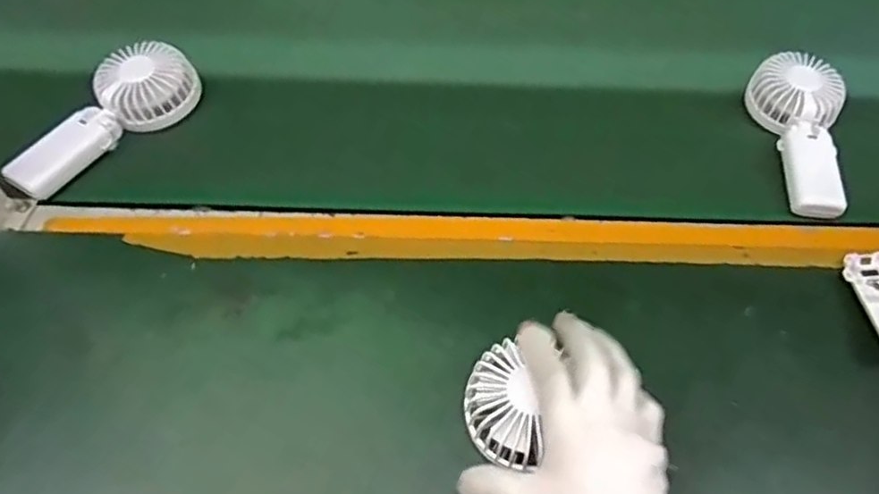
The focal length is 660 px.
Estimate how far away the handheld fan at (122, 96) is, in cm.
60.9
